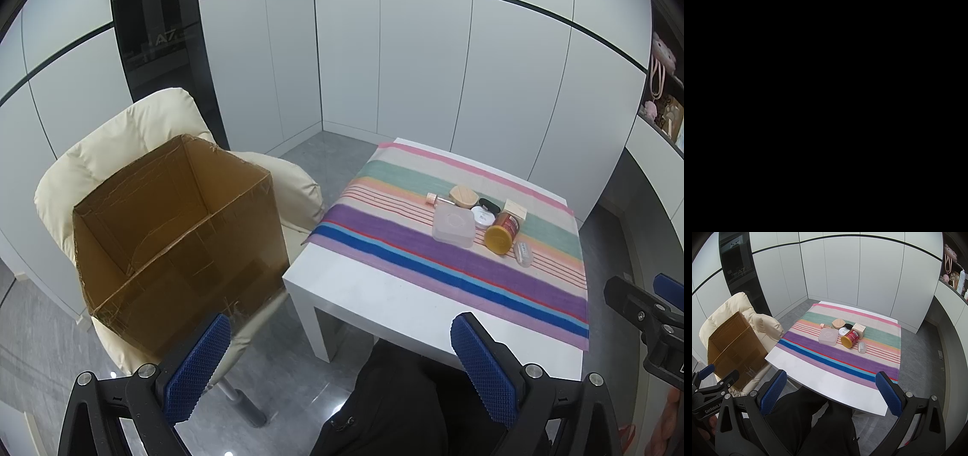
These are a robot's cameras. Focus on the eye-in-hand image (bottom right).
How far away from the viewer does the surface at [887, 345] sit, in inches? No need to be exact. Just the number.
18
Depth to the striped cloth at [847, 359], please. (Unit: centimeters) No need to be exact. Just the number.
41
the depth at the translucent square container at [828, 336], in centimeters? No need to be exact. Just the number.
47
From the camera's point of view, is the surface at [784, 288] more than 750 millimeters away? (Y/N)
Y.
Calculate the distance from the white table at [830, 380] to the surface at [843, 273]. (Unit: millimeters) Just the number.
1260
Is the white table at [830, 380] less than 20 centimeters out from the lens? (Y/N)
N.
